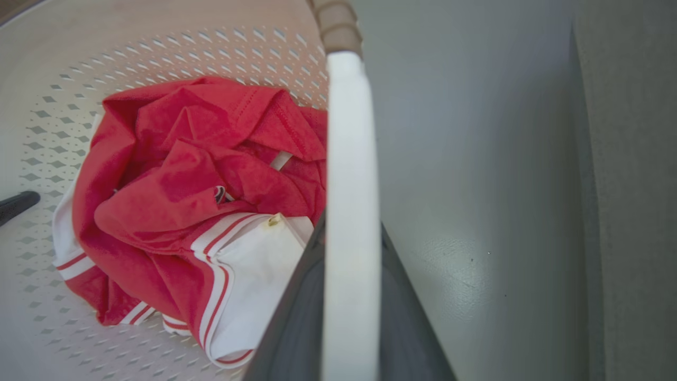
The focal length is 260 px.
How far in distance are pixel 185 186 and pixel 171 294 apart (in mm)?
67

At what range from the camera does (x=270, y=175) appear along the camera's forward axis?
0.17 metres

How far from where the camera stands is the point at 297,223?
17.1 cm

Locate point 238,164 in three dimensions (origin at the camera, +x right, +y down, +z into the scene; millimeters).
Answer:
(-63, -15, 163)

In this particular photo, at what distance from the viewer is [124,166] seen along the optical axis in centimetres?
16.5

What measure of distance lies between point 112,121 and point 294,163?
4.82 inches

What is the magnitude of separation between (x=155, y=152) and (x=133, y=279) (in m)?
0.08

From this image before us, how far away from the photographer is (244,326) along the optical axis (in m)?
0.15

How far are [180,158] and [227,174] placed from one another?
28mm

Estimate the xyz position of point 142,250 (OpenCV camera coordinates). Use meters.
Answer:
(-0.126, 0.040, 0.162)

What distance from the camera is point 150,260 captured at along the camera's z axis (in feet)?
0.53

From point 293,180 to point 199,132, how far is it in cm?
6.7

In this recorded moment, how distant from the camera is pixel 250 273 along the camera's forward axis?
15.3cm

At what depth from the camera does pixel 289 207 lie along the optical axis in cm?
17.2

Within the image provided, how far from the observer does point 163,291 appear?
16.1cm

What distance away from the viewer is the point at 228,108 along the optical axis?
0.16 meters

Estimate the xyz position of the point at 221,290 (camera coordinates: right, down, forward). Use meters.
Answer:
(-0.069, 0.060, 0.151)

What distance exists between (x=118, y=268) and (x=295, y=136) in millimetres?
138
